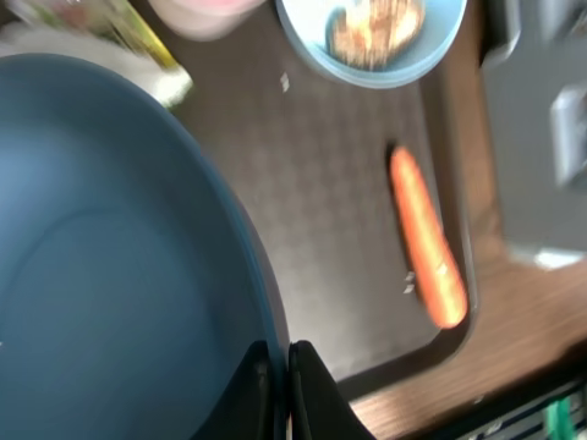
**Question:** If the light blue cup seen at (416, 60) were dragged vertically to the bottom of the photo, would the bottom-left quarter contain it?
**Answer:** No

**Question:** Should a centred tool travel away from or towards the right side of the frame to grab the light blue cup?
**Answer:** Towards

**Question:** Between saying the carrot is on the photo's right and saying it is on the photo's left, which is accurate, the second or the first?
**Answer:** The first

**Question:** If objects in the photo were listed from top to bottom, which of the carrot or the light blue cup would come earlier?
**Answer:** The light blue cup

